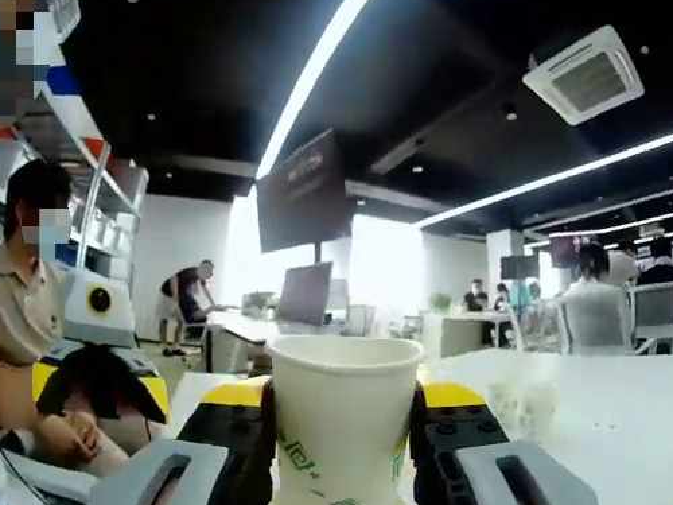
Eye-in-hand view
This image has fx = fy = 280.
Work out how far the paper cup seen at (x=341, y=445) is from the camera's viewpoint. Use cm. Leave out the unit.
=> 8.1
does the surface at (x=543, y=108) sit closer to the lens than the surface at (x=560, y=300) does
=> no
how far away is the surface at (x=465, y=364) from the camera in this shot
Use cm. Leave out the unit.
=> 87.5
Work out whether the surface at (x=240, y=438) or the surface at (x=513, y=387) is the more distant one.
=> surface at (x=513, y=387)
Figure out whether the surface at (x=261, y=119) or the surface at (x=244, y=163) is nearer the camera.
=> surface at (x=261, y=119)
